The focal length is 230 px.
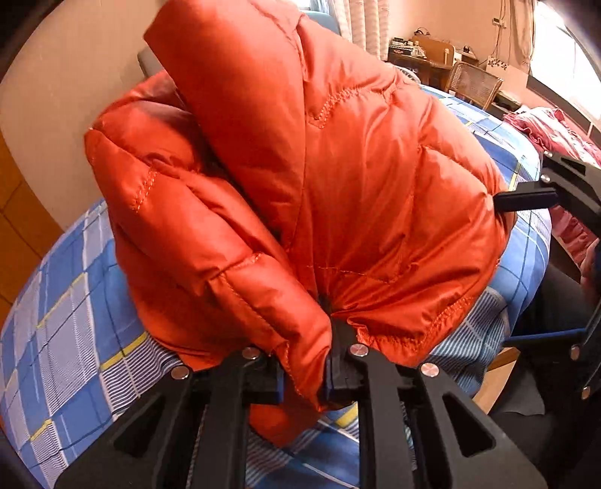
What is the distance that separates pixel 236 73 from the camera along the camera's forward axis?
2.44 inches

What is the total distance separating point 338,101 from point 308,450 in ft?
0.65

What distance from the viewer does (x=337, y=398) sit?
6.8 cm

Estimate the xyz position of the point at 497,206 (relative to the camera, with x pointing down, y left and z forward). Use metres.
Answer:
(-0.027, -0.116, 0.098)

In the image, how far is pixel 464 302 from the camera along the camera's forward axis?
9.5 cm

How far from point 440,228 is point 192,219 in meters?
0.10

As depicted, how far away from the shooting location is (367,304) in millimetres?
103

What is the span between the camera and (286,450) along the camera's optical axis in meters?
0.11

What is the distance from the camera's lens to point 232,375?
66mm

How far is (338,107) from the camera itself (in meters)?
0.09

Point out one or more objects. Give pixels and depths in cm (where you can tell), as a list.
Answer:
- pink quilt (548, 131)
- blue plaid sheet (67, 301)
- orange quilted puffer jacket (338, 180): 8.8 cm

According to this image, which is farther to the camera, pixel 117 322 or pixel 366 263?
pixel 117 322

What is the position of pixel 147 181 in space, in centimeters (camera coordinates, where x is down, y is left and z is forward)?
(-2.5, 5.5, 6.7)

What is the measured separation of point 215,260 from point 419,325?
91 mm

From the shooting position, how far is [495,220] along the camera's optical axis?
0.320 ft

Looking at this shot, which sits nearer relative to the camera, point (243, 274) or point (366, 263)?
point (243, 274)

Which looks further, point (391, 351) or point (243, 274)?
point (391, 351)

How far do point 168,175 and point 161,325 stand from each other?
86 millimetres
